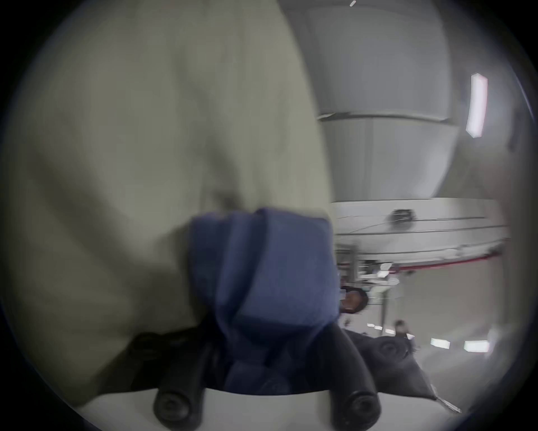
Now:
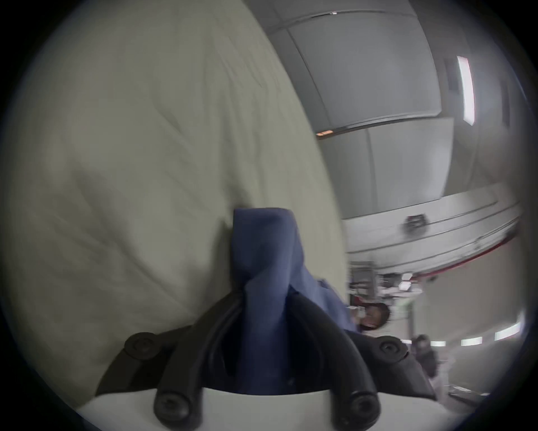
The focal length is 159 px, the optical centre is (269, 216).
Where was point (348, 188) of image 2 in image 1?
[341, 171]
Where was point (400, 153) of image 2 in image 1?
[398, 146]
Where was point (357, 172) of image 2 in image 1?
[352, 157]
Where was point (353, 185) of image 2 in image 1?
[346, 169]
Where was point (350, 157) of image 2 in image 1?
[347, 140]
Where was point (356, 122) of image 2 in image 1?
[359, 111]
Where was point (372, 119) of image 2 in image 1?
[376, 107]
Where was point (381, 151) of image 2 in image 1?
[380, 140]
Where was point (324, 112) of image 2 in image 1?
[327, 91]
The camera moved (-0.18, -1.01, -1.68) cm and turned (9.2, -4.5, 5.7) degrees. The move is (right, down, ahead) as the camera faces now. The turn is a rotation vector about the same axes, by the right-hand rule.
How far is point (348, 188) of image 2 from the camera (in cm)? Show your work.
Same point in image 1: (341, 171)
Lens distortion: too large to triangulate
Depth by eye ≈ 162.6 cm
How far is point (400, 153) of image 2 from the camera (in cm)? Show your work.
Same point in image 1: (398, 146)
Lens distortion: too large to triangulate
Depth by eye ≈ 113.8 cm
